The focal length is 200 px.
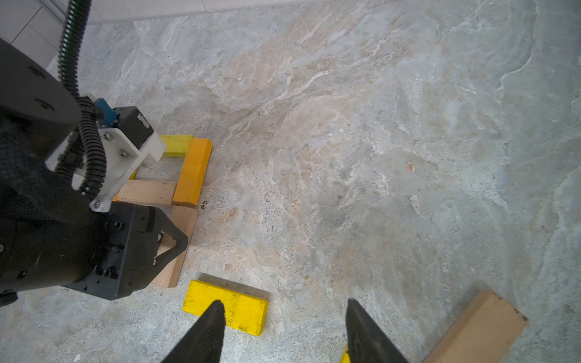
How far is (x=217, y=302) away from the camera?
0.092 metres

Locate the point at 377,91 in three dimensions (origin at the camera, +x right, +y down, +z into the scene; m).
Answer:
(0.135, -0.132, 0.286)

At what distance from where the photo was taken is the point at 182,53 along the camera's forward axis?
411 millimetres

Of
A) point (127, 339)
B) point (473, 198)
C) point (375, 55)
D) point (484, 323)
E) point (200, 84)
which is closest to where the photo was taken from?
point (484, 323)

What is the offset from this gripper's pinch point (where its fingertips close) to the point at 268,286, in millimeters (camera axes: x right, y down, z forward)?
(-15, 48, 134)

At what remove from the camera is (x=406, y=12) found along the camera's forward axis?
325mm

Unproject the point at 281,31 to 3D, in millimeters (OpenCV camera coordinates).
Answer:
(-1, -274, 371)

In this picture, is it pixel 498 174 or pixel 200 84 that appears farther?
pixel 200 84

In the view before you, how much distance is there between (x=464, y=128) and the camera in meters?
0.243

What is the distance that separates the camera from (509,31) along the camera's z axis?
275 mm

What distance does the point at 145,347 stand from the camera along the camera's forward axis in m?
0.233

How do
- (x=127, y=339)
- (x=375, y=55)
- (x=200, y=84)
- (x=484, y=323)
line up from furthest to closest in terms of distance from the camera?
(x=200, y=84)
(x=375, y=55)
(x=127, y=339)
(x=484, y=323)

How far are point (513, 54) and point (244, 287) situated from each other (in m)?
0.436

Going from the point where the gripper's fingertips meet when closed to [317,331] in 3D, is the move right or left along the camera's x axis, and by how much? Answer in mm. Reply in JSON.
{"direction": "right", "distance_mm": 36}

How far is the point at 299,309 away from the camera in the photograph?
21.5 centimetres

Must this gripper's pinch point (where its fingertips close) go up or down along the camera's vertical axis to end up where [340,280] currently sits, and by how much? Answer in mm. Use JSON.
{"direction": "down", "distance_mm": 36}

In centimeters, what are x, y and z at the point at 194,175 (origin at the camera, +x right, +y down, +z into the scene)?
(-12.0, -2.2, 28.0)

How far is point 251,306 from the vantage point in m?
0.212

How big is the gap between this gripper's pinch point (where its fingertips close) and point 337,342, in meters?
0.145

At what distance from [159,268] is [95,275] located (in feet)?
0.179

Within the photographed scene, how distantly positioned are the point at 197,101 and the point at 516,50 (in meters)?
0.461

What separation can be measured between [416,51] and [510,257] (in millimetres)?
269

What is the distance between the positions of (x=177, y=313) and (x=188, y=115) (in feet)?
0.919

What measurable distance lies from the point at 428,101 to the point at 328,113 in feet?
0.419

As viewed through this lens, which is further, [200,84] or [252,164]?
[200,84]

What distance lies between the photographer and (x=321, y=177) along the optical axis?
0.260 meters

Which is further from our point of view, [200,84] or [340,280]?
[200,84]
